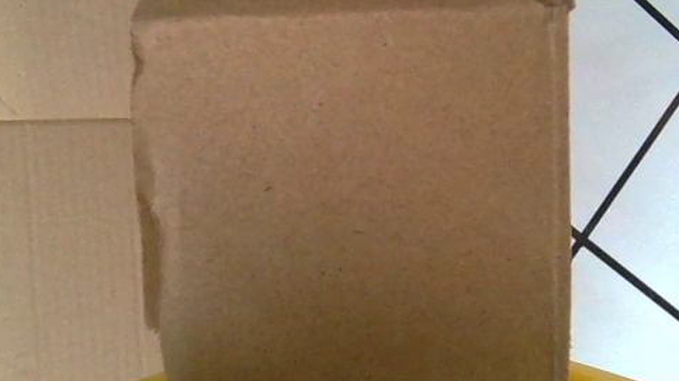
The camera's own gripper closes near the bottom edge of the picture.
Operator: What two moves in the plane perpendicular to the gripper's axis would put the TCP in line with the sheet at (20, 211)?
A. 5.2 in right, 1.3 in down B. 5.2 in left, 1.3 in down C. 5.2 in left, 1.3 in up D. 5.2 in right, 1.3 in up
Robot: B
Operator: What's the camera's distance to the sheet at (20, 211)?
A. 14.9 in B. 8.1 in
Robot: B
